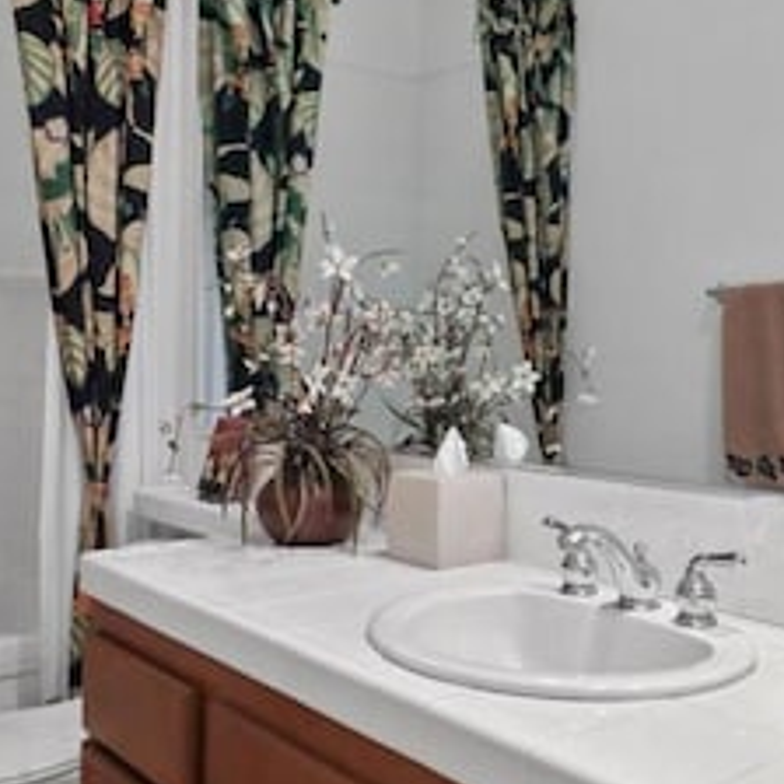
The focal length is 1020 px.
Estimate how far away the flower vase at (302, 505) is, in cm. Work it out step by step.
Edges: (254, 506), (363, 506)
True span: about 18.7 cm
Span in the image = 363 - 254 = 109 px
Distance = focal length * true span / span in the image = 1020 * 18.7 / 109 = 175.0 cm
